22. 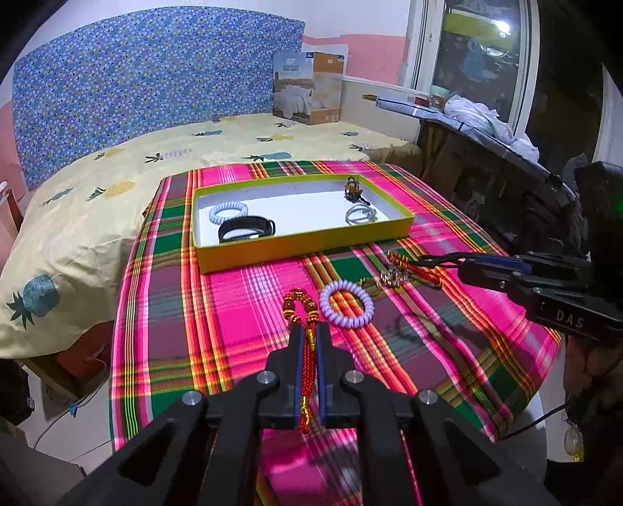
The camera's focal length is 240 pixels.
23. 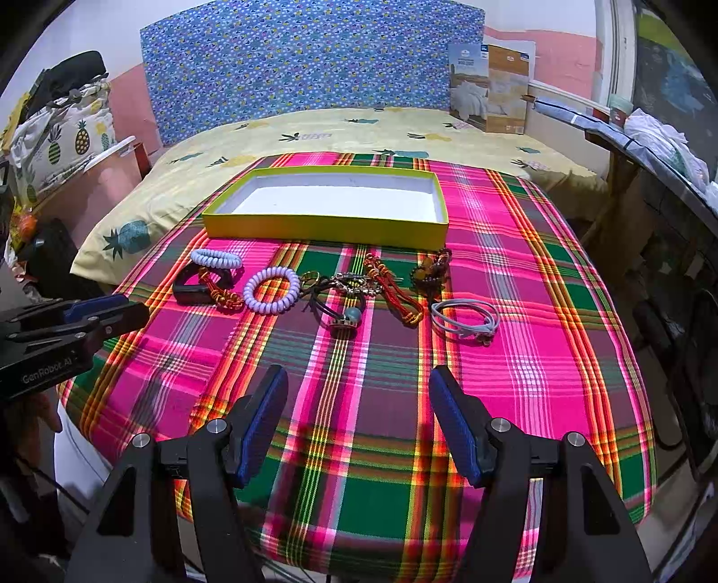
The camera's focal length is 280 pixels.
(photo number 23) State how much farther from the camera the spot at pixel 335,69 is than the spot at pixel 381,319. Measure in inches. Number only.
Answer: 34.1
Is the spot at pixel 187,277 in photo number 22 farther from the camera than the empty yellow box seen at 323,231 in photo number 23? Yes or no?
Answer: no
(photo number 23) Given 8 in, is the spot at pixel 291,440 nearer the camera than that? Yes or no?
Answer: yes
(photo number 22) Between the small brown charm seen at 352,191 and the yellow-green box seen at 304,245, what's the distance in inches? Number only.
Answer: 6.6
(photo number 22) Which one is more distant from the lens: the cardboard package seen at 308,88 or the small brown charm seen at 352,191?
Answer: cardboard package
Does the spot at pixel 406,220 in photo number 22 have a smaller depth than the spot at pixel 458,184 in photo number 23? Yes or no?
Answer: yes
